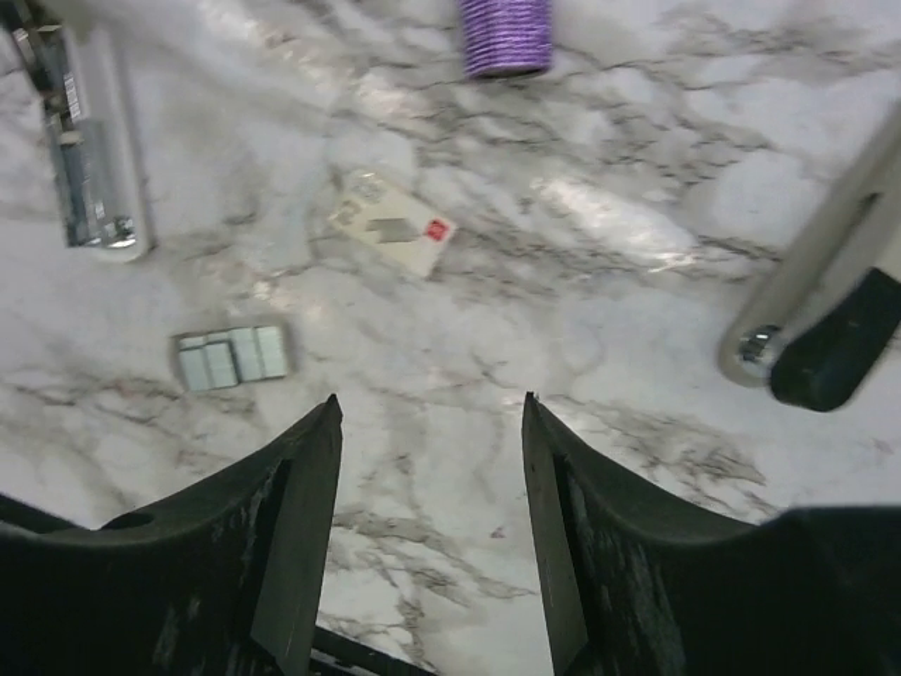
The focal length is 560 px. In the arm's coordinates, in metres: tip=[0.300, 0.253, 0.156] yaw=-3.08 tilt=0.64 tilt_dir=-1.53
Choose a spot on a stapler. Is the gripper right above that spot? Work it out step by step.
Stapler: pixel (71, 57)
Spot straight below the gripper: (436, 316)
Gap right in the image ≈ -0.146 m
Gap up in the image ≈ 0.114 m
Image right, in the arm's axes = (cos(yaw), sin(yaw)) = (cos(-3.08), sin(-3.08)) = (-0.998, -0.062)
Image up, in the arm's axes = (-sin(yaw), cos(yaw)) = (0.062, -0.998)
Move = gap right * image right + gap up * image up = -0.146 * (-0.998, -0.062) + 0.114 * (0.062, -0.998) = (0.153, -0.105) m
New position = tip + move = (0.300, 0.253) + (0.153, -0.105) = (0.453, 0.148) m
Length of the move = sqrt(0.153^2 + (-0.105)^2) = 0.186 m
Lined up (within 0.02 m)? 0.186 >= 0.02, so no
